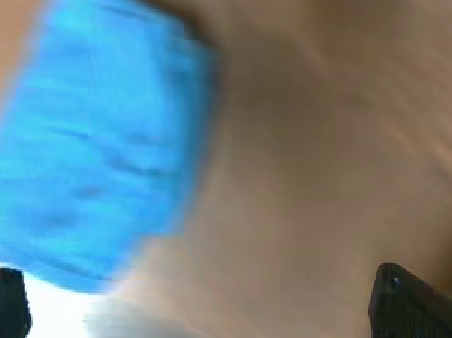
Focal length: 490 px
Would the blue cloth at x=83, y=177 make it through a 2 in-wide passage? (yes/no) No
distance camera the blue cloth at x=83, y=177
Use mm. Depth: 290 mm.
